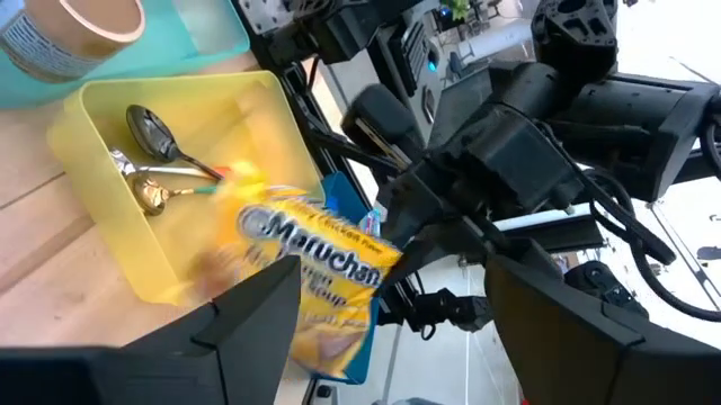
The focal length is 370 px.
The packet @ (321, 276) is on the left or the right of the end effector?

Left, I think.

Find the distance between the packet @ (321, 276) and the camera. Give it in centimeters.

Somewhere near 22.7 centimetres.

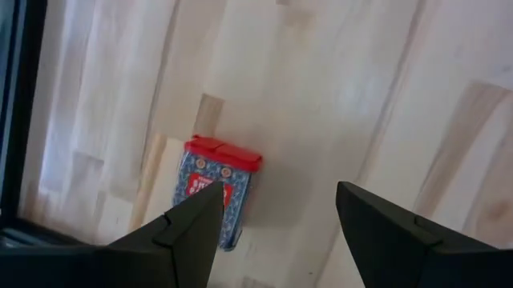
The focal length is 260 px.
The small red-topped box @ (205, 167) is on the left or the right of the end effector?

Left, I think.

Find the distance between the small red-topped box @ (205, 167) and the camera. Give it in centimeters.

Somewhere near 21.2 centimetres.

